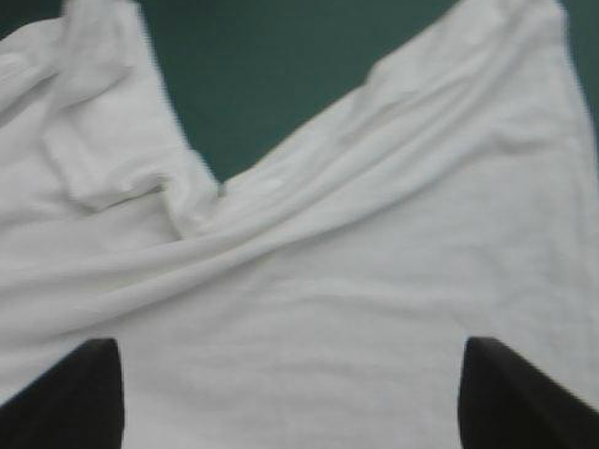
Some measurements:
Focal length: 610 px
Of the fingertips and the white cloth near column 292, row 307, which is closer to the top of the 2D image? The white cloth near column 292, row 307 is closer to the top edge than the fingertips.
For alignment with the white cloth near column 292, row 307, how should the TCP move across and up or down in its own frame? The gripper should go 2 mm to the right and 108 mm down.
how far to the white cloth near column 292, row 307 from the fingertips I'd put it at 250 mm.
